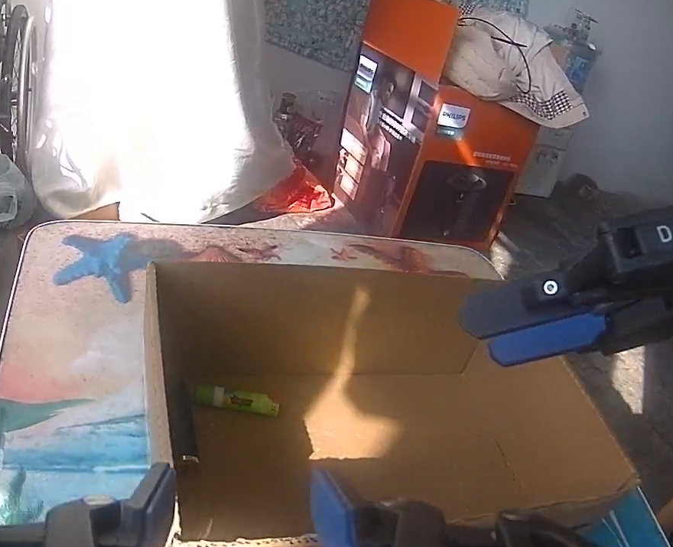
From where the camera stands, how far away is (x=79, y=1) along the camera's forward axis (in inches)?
43.42

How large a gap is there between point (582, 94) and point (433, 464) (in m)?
2.617

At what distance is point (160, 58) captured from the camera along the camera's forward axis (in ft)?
3.809

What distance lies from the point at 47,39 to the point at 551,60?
141.8 centimetres

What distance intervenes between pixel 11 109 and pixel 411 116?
1084 millimetres

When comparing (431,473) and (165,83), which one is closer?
(431,473)

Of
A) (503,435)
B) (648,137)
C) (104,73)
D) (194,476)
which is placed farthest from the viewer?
(648,137)

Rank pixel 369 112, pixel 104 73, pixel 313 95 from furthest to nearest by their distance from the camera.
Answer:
1. pixel 313 95
2. pixel 369 112
3. pixel 104 73

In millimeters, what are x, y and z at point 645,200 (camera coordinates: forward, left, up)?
(3208, -1960, 506)

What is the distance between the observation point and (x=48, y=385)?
0.411m

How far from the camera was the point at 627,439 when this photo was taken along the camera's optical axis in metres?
1.351

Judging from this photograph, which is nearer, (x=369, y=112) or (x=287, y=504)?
(x=287, y=504)

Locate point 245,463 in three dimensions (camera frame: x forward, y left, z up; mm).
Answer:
(406, 67, -142)

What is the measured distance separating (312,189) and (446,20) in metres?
0.683

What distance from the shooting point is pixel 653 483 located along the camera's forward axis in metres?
1.246

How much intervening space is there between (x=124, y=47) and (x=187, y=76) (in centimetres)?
16.5

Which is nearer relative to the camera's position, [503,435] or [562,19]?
[503,435]

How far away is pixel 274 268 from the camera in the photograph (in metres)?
0.427

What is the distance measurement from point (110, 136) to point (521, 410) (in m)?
1.163

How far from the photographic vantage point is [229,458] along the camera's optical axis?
40.6 cm

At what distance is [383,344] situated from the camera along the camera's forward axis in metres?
0.509

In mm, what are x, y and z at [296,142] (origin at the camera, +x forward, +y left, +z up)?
(2154, 144, 504)

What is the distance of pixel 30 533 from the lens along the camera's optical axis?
80 millimetres
